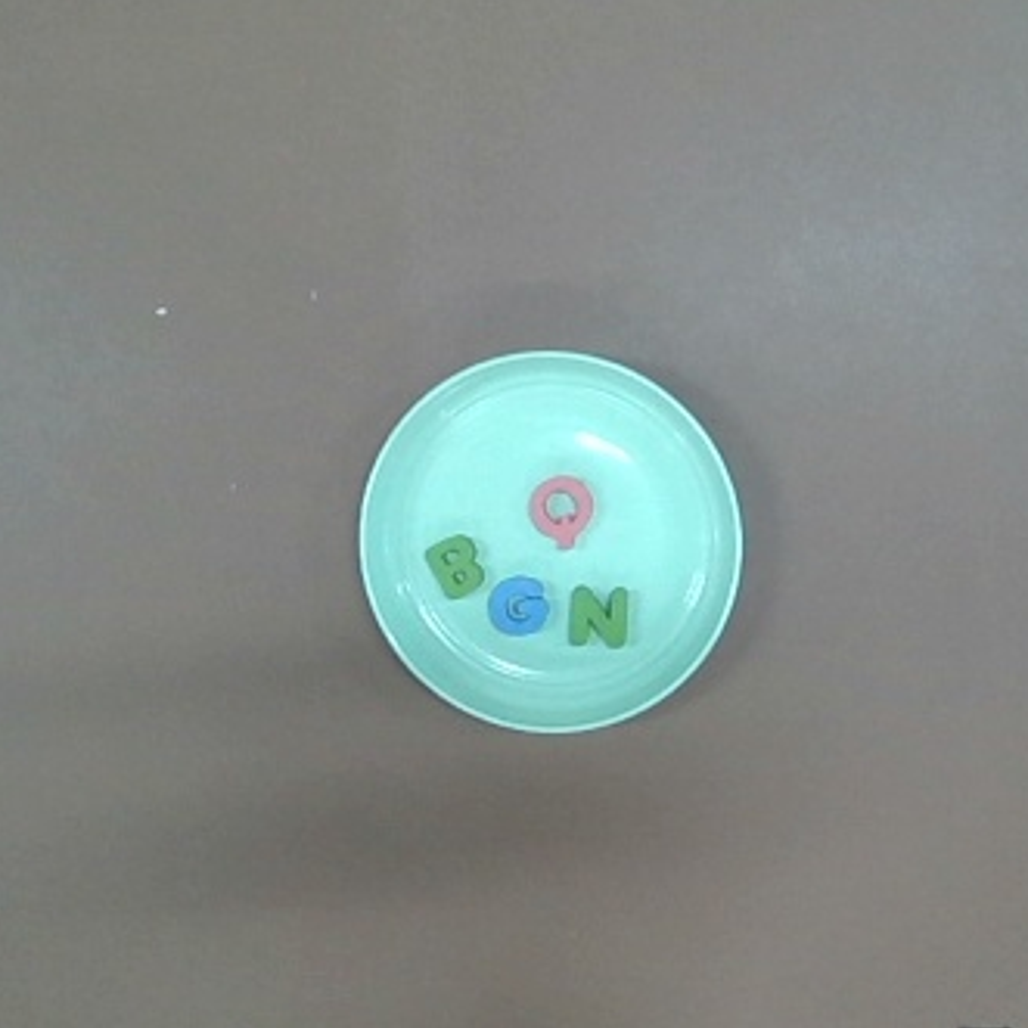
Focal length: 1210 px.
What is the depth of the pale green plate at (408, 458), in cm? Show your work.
True span ≈ 20.0 cm
Edges: (358, 543), (743, 543)
Span in the image = 743 - 358 = 385 px
Depth = focal length × true span / span in the image = 1210 × 20.0 / 385 = 62.9 cm
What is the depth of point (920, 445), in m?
0.635
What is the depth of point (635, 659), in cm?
64.7
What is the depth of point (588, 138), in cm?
61.3
